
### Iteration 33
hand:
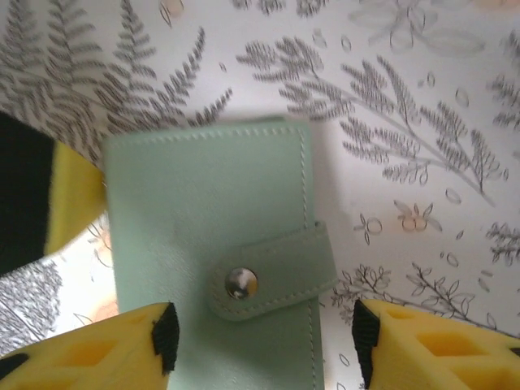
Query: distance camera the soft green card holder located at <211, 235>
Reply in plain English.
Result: The soft green card holder located at <211, 235> sits about 108 mm away.
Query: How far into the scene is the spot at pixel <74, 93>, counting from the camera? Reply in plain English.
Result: 135 mm, roughly.

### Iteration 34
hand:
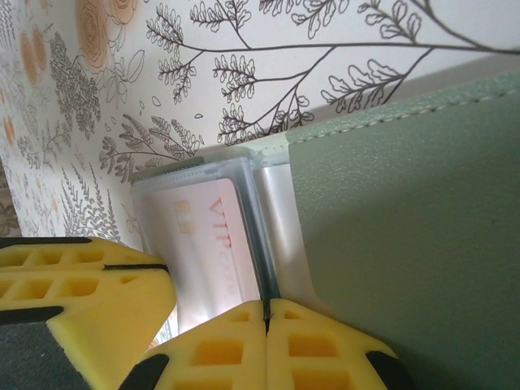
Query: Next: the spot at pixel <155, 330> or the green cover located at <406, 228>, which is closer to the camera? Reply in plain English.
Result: The green cover located at <406, 228> is nearer the lens.

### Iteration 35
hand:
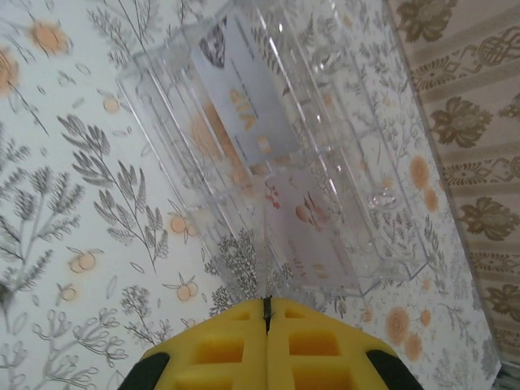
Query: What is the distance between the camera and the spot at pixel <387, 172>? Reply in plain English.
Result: The depth is 354 mm.

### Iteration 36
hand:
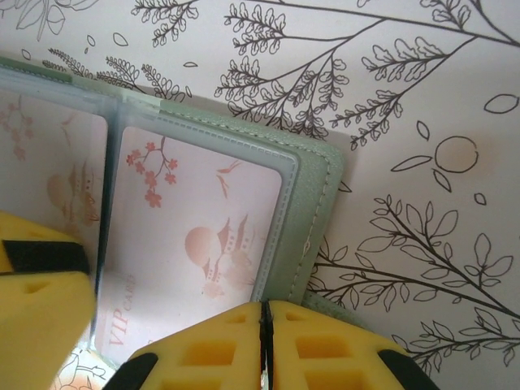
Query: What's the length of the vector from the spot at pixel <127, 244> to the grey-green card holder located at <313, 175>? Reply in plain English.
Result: About 67 mm apart.
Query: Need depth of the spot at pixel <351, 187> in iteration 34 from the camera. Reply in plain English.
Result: Its depth is about 69 mm.

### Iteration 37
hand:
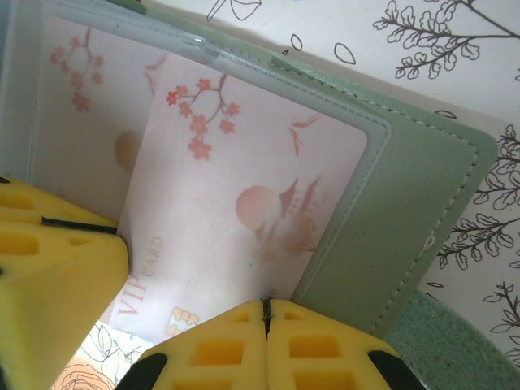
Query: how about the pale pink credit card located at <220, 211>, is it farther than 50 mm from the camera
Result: yes
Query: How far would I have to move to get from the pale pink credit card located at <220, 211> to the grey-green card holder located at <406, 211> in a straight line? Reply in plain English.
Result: Estimated: 49 mm.
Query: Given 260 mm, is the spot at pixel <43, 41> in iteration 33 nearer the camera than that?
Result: yes

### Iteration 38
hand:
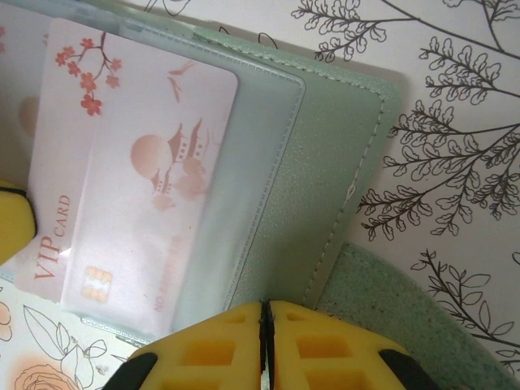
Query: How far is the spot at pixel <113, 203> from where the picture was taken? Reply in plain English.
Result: Its depth is about 99 mm.
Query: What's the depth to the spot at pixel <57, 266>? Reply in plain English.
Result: Close to 109 mm.
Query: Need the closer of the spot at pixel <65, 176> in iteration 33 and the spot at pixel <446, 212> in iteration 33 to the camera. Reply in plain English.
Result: The spot at pixel <65, 176> in iteration 33, it seems.
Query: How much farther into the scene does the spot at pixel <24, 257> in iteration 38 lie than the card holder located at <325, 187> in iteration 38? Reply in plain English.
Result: The gap is 25 mm.
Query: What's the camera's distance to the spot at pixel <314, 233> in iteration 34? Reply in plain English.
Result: 80 mm, roughly.
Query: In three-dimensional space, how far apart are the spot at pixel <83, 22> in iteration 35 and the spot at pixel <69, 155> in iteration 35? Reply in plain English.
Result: About 86 mm, straight-line.
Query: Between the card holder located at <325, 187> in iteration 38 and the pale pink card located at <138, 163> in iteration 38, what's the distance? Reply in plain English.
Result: They're about 55 mm apart.
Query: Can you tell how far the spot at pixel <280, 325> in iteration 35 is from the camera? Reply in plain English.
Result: 73 mm from the camera.
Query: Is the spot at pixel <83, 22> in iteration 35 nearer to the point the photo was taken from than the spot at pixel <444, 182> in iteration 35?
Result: yes
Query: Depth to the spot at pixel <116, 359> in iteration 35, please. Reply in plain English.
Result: Roughly 196 mm.
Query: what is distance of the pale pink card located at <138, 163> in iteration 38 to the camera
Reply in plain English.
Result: 95 mm.
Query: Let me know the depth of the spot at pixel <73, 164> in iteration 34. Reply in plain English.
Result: Maybe 232 mm.
